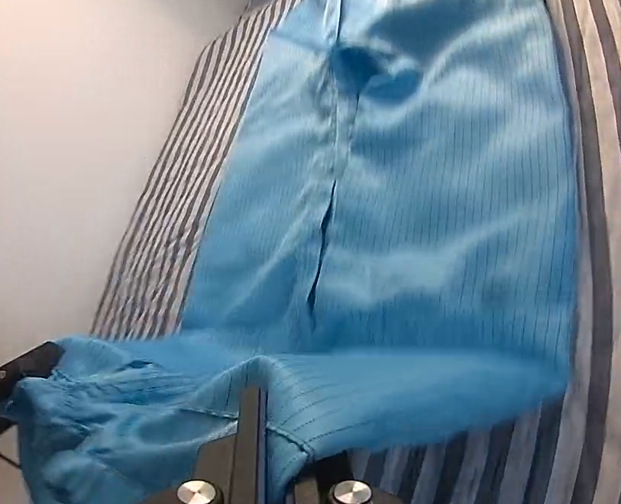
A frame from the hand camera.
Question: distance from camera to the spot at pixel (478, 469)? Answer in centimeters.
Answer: 17.8 cm.

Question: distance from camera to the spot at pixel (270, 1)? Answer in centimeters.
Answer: 64.4 cm.

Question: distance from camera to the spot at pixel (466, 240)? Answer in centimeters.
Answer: 22.7 cm.

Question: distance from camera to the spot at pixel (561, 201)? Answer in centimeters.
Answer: 18.6 cm.

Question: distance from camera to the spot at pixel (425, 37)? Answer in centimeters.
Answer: 31.8 cm.

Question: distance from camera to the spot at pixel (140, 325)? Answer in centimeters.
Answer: 44.1 cm.

